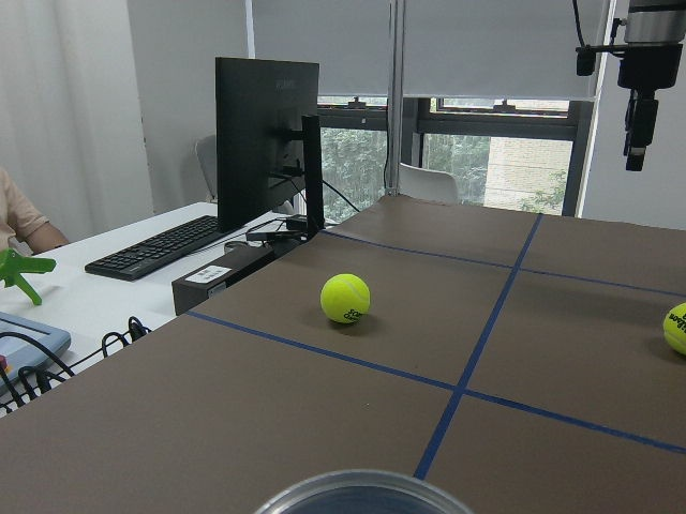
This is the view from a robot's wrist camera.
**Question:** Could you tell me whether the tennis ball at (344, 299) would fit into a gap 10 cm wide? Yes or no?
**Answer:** yes

